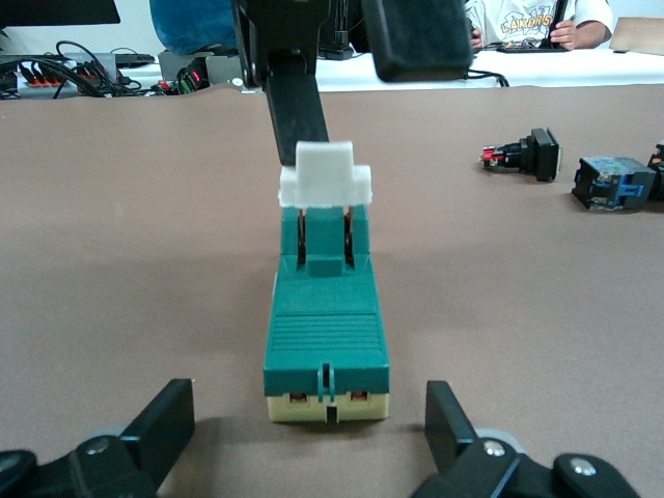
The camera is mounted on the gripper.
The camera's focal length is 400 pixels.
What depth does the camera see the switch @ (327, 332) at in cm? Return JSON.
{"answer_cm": 14.7}
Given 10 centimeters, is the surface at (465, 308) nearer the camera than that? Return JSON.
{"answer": false}
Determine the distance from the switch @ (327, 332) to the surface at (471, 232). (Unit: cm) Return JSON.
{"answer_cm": 16.1}
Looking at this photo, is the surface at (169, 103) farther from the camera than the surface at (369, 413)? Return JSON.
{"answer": true}
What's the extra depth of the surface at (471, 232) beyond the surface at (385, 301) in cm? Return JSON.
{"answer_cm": 6.2}
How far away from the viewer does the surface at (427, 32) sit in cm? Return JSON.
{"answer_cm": 13.8}
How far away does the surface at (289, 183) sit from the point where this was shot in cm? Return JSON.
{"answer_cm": 17.3}
